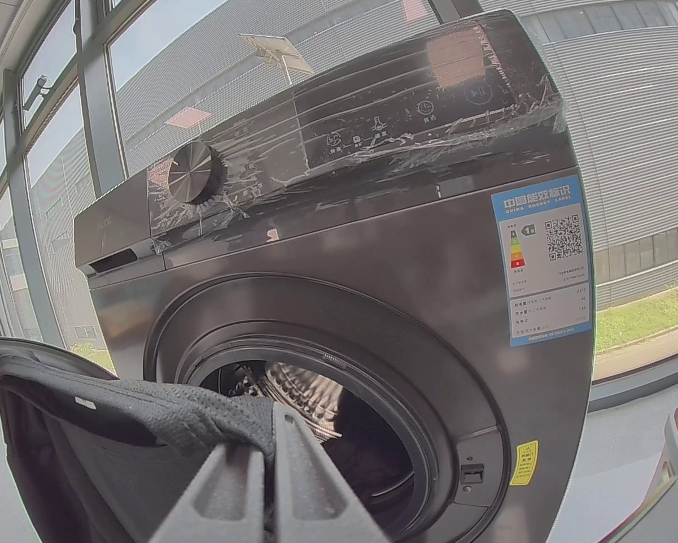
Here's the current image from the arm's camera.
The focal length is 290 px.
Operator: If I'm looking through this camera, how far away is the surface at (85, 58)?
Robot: about 0.864 metres
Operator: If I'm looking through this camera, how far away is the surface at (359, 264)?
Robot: about 0.227 metres
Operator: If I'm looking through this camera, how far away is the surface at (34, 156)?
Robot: about 1.357 metres
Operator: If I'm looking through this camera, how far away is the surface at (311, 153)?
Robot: about 0.209 metres
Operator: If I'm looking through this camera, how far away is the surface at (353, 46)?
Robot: about 0.791 metres
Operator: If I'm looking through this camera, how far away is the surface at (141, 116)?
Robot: about 1.041 metres
